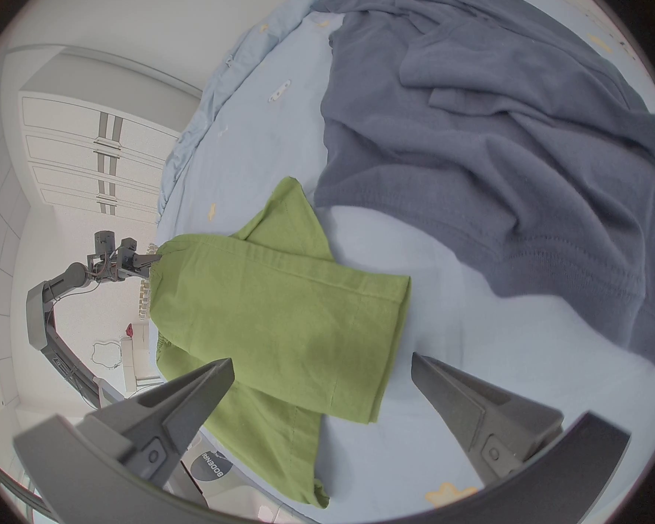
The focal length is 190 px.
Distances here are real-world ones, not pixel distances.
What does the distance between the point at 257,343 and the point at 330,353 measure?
0.07 metres

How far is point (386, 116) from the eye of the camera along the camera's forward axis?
0.339 feet

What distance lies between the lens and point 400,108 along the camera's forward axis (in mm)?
101

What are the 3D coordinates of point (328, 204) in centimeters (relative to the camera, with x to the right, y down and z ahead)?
(0.1, -3.8, 12.3)

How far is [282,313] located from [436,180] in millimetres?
125

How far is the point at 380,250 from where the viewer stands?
114 mm

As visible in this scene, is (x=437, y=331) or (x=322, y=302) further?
(x=322, y=302)

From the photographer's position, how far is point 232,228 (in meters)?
0.24

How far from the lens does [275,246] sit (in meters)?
0.15

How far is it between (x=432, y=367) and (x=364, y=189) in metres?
0.10

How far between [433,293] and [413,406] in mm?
65

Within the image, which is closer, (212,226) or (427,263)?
(427,263)

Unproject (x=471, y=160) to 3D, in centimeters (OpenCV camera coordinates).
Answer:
(6.4, -4.5, 6.7)

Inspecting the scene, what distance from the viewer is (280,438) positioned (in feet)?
0.39

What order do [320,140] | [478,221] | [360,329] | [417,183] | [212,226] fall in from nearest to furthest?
[478,221] < [417,183] < [360,329] < [320,140] < [212,226]

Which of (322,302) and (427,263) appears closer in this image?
(427,263)

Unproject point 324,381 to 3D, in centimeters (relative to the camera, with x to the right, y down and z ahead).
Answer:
(-0.1, 7.4, 10.7)

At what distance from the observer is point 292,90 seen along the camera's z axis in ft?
0.70

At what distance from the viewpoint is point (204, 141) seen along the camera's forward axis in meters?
0.51

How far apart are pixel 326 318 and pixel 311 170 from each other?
123 mm

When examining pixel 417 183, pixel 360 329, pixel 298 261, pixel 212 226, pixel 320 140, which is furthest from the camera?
pixel 212 226

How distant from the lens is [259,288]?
0.500 ft

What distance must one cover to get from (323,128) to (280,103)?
0.460 ft
